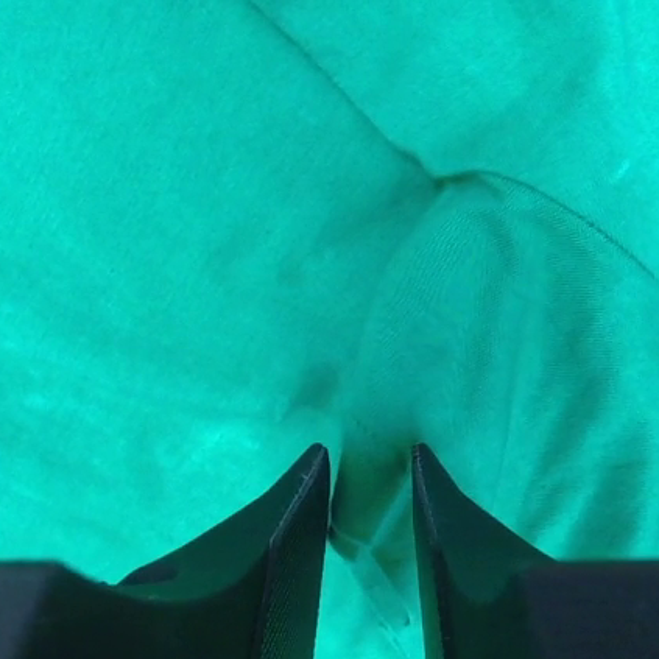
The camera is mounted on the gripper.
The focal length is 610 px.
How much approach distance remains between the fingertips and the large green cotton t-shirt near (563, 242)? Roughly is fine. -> 3 centimeters
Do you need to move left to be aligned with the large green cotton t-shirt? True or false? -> false
